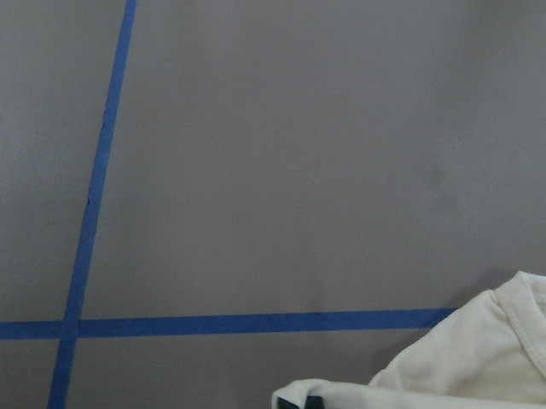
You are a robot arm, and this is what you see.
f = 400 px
Has the surface at x=116, y=175 got more than 610 mm of space between it and the camera? (Y/N) -> N.
Has the surface at x=288, y=132 got more than 600 mm of space between it and the camera? (Y/N) -> N.
Has the surface at x=471, y=125 got more than 500 mm of space between it and the camera? (Y/N) -> N.
Has the surface at x=480, y=145 got more than 200 mm of space between it and the camera? (Y/N) -> Y.
Has the surface at x=87, y=371 got more than 110 mm of space between it and the camera? (Y/N) -> Y.
